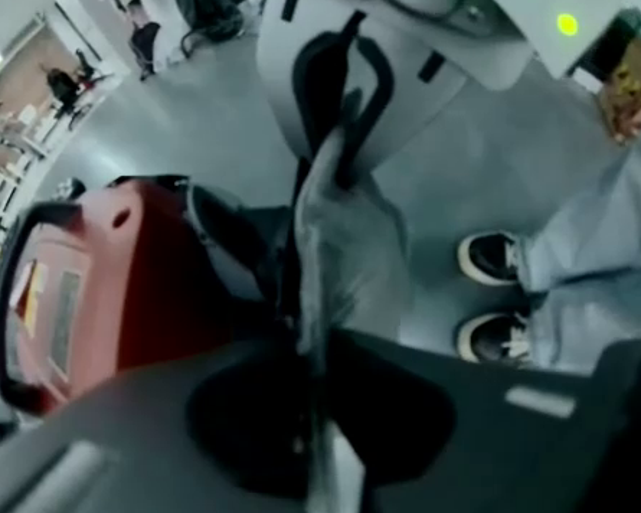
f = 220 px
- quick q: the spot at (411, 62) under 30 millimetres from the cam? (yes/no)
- no
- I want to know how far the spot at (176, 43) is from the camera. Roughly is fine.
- 1223 millimetres
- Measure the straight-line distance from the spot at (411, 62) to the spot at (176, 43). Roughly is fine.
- 2664 millimetres
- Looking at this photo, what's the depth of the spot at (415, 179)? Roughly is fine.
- 540 millimetres
